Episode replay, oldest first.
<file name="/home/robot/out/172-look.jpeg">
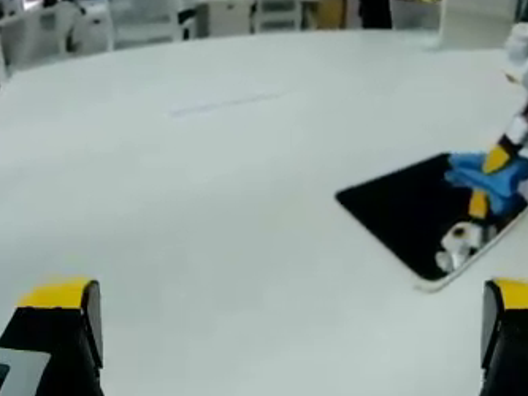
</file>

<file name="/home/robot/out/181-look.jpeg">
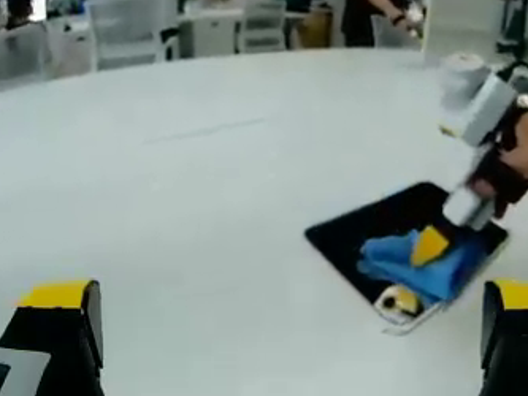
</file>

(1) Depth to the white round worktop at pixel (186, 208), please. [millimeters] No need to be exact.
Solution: about 417 millimeters
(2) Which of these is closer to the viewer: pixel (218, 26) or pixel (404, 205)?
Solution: pixel (404, 205)
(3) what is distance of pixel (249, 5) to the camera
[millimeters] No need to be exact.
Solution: about 2826 millimeters
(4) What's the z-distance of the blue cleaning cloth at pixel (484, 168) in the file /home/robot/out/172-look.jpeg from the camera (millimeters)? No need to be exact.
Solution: about 376 millimeters
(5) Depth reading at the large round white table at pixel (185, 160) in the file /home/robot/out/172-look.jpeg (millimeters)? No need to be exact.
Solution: about 450 millimeters
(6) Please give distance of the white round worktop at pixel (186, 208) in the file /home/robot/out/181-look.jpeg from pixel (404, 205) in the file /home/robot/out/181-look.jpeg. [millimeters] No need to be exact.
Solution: about 281 millimeters
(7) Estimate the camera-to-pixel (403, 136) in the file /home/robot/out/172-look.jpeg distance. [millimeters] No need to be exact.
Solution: about 509 millimeters
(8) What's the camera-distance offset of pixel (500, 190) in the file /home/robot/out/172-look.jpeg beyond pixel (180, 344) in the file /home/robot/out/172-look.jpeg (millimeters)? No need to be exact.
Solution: about 99 millimeters
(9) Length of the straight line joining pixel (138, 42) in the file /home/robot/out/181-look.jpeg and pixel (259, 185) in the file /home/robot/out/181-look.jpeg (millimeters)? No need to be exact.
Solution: about 1748 millimeters
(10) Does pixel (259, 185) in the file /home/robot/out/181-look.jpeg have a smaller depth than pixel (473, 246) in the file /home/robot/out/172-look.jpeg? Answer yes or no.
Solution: no
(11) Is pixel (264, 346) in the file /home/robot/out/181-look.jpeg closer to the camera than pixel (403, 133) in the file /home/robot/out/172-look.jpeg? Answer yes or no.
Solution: yes
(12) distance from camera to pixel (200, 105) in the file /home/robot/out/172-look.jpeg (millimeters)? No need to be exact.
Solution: about 604 millimeters
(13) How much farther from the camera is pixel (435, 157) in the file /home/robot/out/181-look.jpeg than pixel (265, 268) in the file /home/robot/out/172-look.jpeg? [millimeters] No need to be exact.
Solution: 226 millimeters
